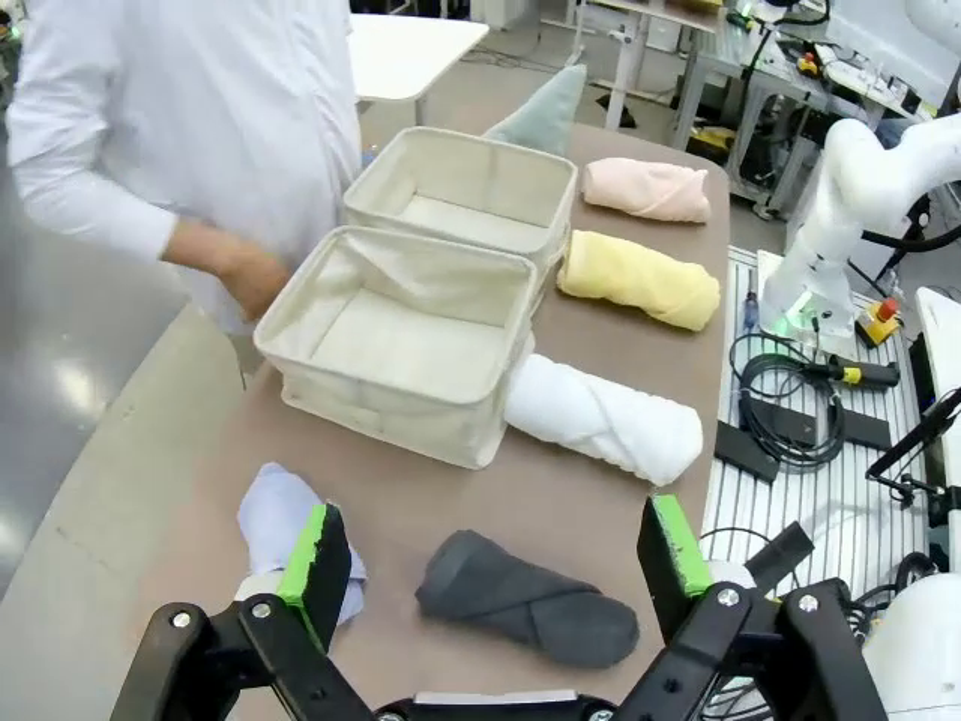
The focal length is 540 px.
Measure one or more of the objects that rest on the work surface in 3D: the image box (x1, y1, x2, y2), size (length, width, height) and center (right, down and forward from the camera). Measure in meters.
- white rolled towel: [506, 354, 703, 487]; [0.220, 0.084, 0.081]; [0.138, 0.078, 0.612] m

